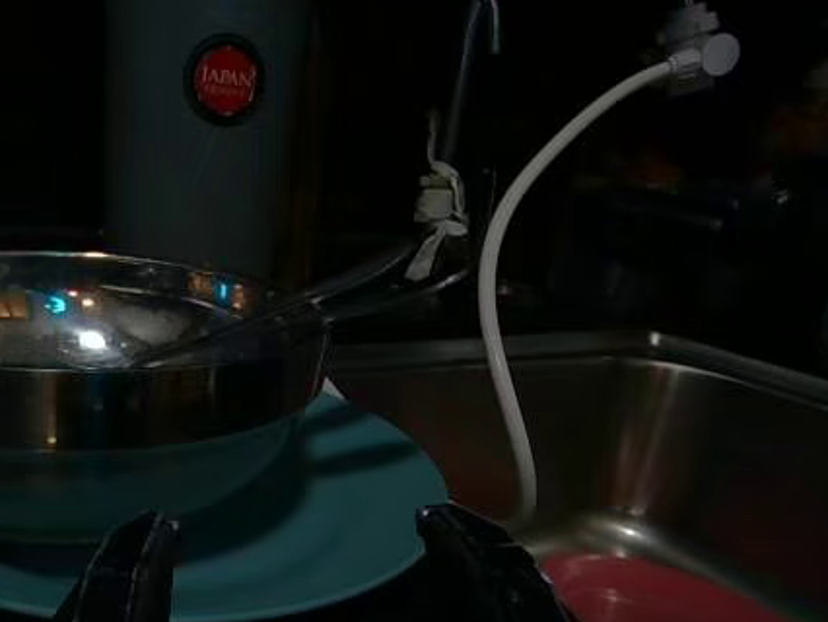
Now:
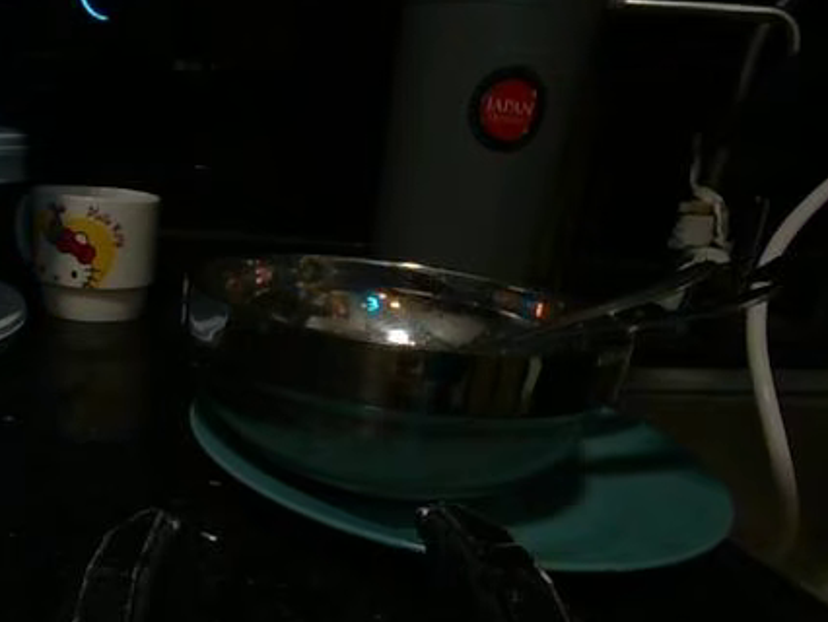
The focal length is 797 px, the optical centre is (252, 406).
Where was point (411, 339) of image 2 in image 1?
[107, 342]
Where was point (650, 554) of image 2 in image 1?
[353, 577]
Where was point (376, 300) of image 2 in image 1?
[62, 299]
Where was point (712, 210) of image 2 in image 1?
[449, 184]
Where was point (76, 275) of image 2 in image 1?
out of view
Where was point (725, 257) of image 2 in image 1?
[464, 229]
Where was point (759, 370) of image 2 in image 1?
[491, 340]
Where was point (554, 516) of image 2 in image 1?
[263, 537]
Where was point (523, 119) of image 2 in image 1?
[242, 90]
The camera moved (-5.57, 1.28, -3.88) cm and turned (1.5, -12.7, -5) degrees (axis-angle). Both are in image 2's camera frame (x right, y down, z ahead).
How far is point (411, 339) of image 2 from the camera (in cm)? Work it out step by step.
In image 1: (107, 342)
Lens distortion: small
Without the rotation = (107, 342) rotated by (-1.5, 12.7, 5) degrees = (290, 359)
Parallax in x = 290 − 411 = -121 px
Pixels from centre = 290 − 252 = 38 px
Depth = (focal length × move right − pixels from centre × move ahead) ÷ parallax = (797 × (-5.57) − 38 × (-3.88)) ÷ (-121) = (-4439.29 − (-147.44)) ÷ (-121) = -4291.85 ÷ (-121) = 35.5 cm
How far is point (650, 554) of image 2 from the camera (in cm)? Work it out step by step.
In image 1: (353, 577)
Lens distortion: small
Without the rotation = (353, 577) rotated by (-1.5, 12.7, 5) degrees = (524, 625)
Parallax in x = 524 − 650 = -126 px
Pixels from centre = 524 − 252 = 272 px
Depth = (focal length × move right − pixels from centre × move ahead) ÷ parallax = (797 × (-5.57) − 272 × (-3.88)) ÷ (-126) = (-4439.29 − (-1055.36)) ÷ (-126) = -3383.93 ÷ (-126) = 26.9 cm
